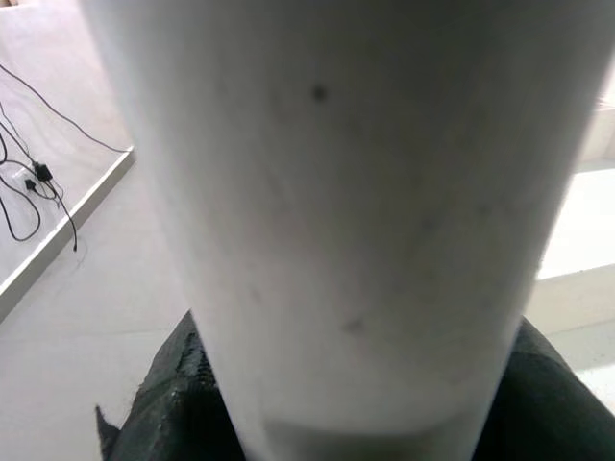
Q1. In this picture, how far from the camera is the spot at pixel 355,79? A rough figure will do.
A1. I'd say 4 centimetres.

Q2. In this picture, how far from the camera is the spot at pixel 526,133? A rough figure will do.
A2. I'd say 5 centimetres.

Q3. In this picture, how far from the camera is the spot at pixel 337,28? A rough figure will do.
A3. I'd say 4 centimetres.

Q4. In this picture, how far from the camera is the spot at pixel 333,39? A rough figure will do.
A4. I'd say 4 centimetres.

